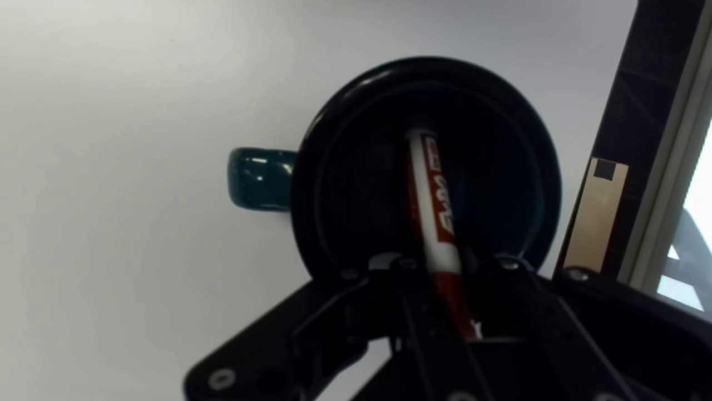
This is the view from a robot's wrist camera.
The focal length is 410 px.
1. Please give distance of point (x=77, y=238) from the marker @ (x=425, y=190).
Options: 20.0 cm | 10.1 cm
20.0 cm
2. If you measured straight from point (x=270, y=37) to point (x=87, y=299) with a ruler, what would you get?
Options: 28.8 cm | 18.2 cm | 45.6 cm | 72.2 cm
18.2 cm
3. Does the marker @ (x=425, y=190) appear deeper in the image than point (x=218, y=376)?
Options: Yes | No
Yes
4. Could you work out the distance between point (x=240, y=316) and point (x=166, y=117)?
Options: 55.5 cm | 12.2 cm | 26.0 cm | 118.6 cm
12.2 cm
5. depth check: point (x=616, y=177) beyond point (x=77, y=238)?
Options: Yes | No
Yes
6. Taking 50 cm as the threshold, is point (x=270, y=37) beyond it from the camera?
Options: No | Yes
No
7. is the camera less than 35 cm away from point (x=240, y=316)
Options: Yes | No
Yes
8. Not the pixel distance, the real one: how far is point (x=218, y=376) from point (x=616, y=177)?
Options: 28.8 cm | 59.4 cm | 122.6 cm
122.6 cm
